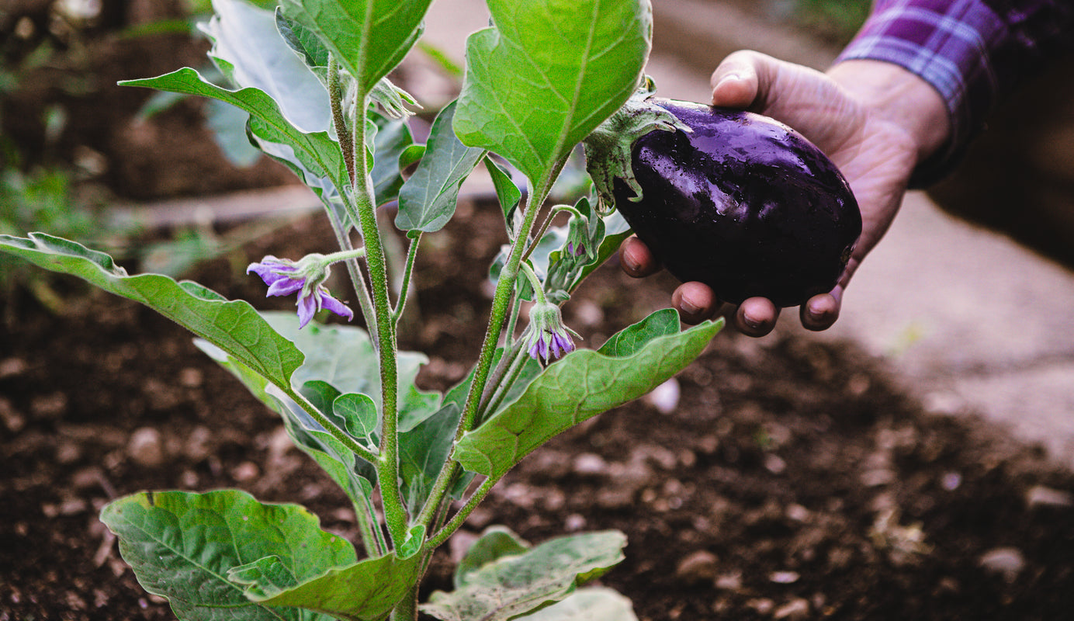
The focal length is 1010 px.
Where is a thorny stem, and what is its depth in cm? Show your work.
Location: (385, 336)
Edges: (358, 101), (397, 546)
Apparent span = sqrt((397 - 358)^2 + (546 - 101)^2) = 447 px
Actual span: about 21.3 cm
Depth = focal length * actual span / apparent span = 1010 * 21.3 / 447 = 48.1 cm
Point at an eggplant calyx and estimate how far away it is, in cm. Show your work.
Location: (622, 142)
Edges: (597, 212), (655, 87)
Apparent span = sqrt((655 - 597)^2 + (212 - 87)^2) = 138 px
Actual span: about 6.7 cm
Depth = focal length * actual span / apparent span = 1010 * 6.7 / 138 = 49.0 cm
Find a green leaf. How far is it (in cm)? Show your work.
Location: (576, 396)
Edges: (456, 460), (721, 320)
Apparent span = sqrt((721 - 456)^2 + (460 - 320)^2) = 300 px
Actual span: about 12.8 cm
Depth = focal length * actual span / apparent span = 1010 * 12.8 / 300 = 43.1 cm
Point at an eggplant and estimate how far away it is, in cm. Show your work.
Location: (735, 202)
Edges: (597, 140), (849, 256)
Apparent span = sqrt((849 - 597)^2 + (256 - 140)^2) = 277 px
Actual span: about 13.8 cm
Depth = focal length * actual span / apparent span = 1010 * 13.8 / 277 = 50.3 cm
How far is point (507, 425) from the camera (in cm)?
44.3
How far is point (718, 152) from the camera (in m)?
0.495
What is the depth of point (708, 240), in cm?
50.4
